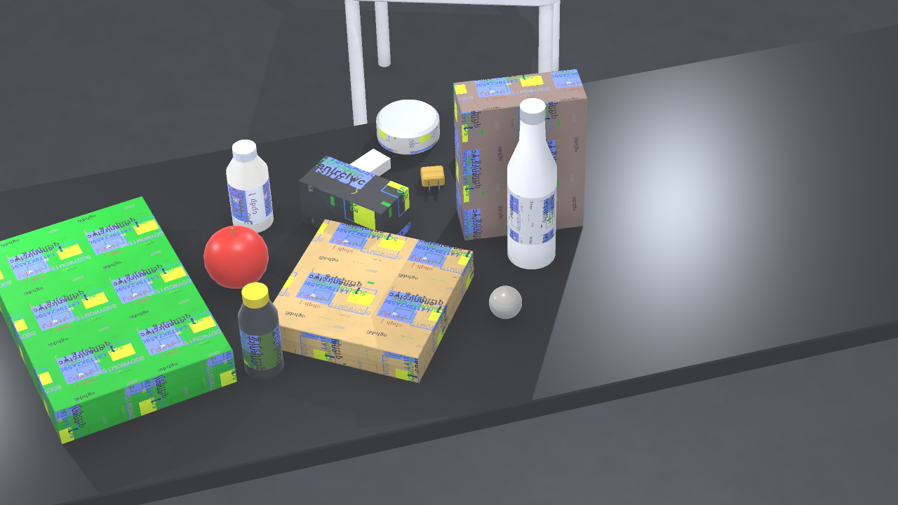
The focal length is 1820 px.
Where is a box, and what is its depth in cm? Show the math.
Pixel: (372, 299)
Opposite edges: (288, 279), (451, 318)
Span in pixels = √((451 − 288)² + (318 − 279)²) = 168 px
True span ≈ 20.4 cm
Distance from the camera = focal length × true span / span in pixels = 1820 × 20.4 / 168 = 221.0 cm
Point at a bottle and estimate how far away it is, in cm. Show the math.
Pixel: (259, 333)
Opposite edges: (240, 333), (279, 328)
Span in pixels = √((279 − 240)² + (333 − 328)²) = 39 px
True span ≈ 4.5 cm
Distance from the camera = focal length × true span / span in pixels = 1820 × 4.5 / 39 = 210.0 cm
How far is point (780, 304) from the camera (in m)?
2.207
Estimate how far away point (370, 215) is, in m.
2.259
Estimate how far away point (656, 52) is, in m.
4.132
